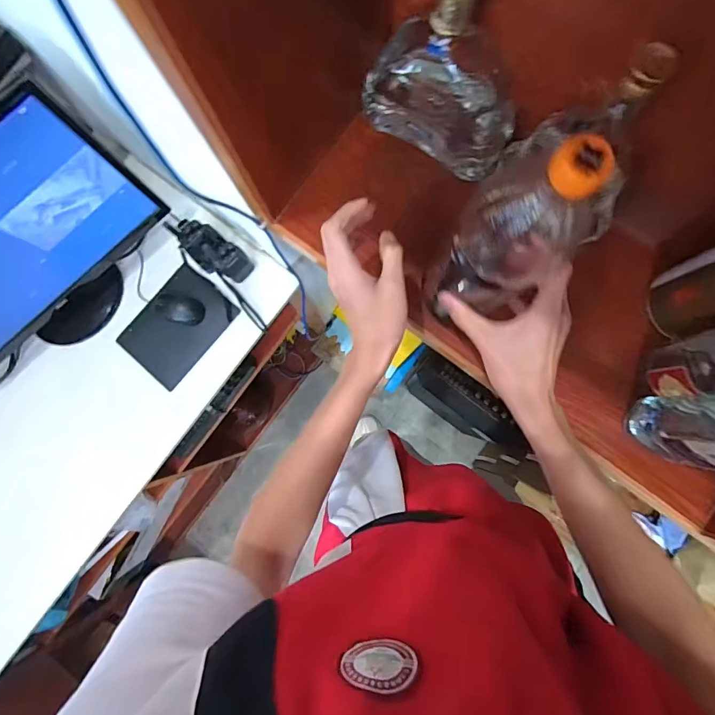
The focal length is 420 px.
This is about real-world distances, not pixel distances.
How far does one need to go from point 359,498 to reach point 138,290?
1.925ft

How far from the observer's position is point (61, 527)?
37.04 inches

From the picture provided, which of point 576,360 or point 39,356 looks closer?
point 576,360

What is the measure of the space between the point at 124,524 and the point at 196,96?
918 millimetres

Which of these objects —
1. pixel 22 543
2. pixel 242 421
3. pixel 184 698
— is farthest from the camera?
pixel 242 421

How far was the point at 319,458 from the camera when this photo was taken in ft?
1.406

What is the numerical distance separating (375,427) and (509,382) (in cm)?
112.3

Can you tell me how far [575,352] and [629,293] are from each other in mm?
92

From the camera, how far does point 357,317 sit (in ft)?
1.275

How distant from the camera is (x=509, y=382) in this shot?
0.386m

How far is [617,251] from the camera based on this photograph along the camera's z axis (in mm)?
492

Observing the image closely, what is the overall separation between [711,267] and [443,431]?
1121 mm

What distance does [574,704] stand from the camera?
8.87 inches

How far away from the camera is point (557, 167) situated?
238 mm

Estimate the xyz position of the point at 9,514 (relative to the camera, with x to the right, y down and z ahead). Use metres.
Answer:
(-0.702, 0.317, 0.843)

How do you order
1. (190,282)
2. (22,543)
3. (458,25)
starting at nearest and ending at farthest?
(458,25) < (190,282) < (22,543)

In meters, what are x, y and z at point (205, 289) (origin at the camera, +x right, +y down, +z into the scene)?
(-0.283, -0.126, 0.781)

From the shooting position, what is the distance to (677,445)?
42.2cm

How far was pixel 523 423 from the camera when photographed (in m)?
0.387

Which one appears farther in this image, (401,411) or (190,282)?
(401,411)

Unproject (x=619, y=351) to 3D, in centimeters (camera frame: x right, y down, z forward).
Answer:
(31.1, -0.6, 50.5)

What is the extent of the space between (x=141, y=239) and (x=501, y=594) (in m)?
0.803

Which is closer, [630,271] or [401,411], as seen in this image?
[630,271]
